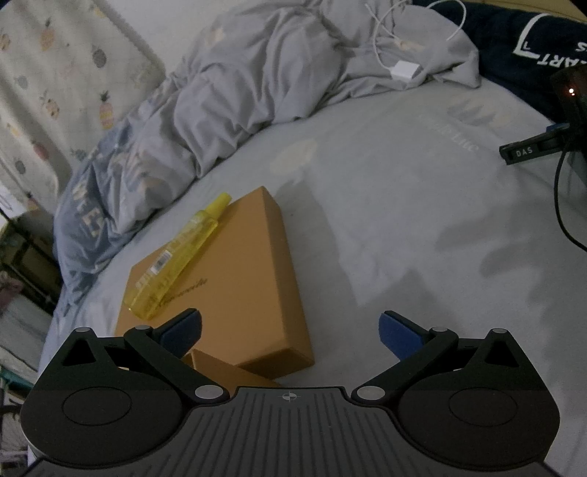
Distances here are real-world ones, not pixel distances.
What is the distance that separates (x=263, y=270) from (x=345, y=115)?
15.16 inches

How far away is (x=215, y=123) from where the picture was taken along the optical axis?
24.66 inches

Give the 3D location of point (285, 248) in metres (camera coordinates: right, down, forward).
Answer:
(-0.006, 0.006, 0.329)

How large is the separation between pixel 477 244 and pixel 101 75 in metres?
1.316

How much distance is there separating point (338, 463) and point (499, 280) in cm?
23.0

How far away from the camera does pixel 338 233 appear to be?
0.321 metres

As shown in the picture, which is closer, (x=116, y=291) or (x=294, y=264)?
(x=294, y=264)

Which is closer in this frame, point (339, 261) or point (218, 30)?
point (339, 261)

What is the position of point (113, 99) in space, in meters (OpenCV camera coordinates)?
(-0.742, -0.599, 0.871)

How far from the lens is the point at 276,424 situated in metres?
0.047

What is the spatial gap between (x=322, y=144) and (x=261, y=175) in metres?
0.127

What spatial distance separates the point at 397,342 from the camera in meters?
0.105

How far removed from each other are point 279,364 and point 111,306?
0.483 meters

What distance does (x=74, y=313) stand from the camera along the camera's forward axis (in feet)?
2.062

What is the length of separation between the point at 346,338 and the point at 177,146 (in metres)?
0.621

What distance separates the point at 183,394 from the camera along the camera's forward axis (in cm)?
5.6

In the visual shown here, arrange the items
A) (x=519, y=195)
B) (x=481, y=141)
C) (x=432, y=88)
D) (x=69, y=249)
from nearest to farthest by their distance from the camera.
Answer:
(x=519, y=195) → (x=481, y=141) → (x=432, y=88) → (x=69, y=249)

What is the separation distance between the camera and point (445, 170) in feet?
0.968

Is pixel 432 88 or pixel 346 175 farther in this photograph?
pixel 432 88

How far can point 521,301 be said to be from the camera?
0.166 m

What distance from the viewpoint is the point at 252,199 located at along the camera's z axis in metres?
0.376

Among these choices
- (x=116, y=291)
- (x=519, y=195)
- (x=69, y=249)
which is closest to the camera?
(x=519, y=195)

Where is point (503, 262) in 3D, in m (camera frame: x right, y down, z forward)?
(0.191, 0.018, 0.194)
